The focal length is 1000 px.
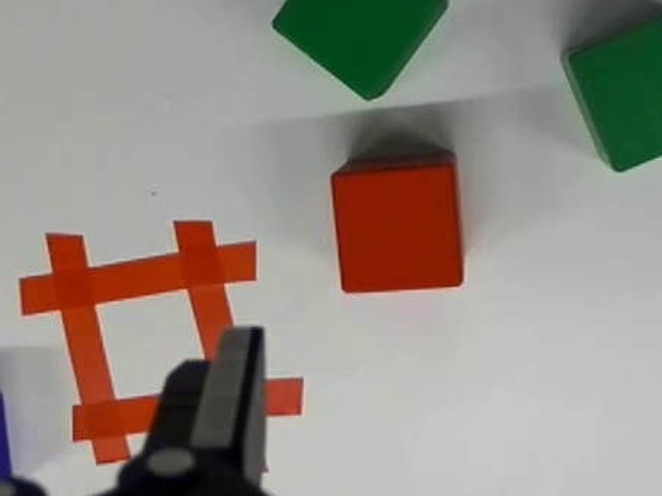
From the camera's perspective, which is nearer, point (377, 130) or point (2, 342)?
point (377, 130)

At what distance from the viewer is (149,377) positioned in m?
0.479

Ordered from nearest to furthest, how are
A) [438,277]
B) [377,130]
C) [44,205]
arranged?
[438,277] → [377,130] → [44,205]

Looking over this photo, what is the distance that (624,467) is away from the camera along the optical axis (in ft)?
1.478

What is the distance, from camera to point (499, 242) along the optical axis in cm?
44.0

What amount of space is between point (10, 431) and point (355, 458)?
0.173 m

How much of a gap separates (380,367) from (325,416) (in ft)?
0.119

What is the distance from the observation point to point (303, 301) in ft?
1.508

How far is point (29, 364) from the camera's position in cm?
48.8

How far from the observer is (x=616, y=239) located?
0.432 meters

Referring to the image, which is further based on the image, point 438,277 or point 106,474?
point 106,474

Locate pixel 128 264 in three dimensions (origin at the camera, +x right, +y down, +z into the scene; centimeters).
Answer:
(-9.5, 0.8, 47.0)

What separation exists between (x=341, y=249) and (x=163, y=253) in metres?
0.105

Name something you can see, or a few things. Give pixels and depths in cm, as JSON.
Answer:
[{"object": "red cube", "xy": [400, 226], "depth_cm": 39.4}, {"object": "orange-red tape square", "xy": [134, 280], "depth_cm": 47.1}]

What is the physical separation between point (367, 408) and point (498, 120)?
0.477ft

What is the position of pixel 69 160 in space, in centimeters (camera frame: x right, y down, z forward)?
(-12.2, -4.1, 46.5)

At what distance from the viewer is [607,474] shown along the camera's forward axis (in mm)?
452

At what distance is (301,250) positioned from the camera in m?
0.455
